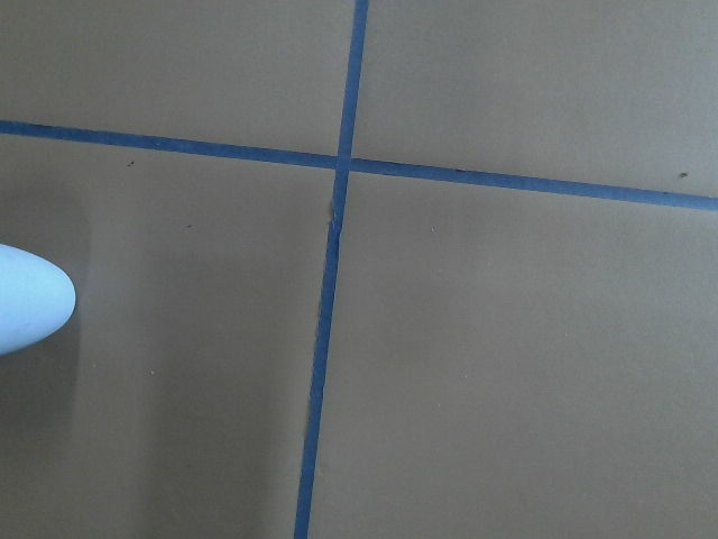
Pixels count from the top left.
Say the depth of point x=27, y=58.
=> 39.5 centimetres
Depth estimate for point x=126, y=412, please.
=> 38.3 centimetres
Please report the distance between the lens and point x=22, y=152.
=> 39.1 centimetres
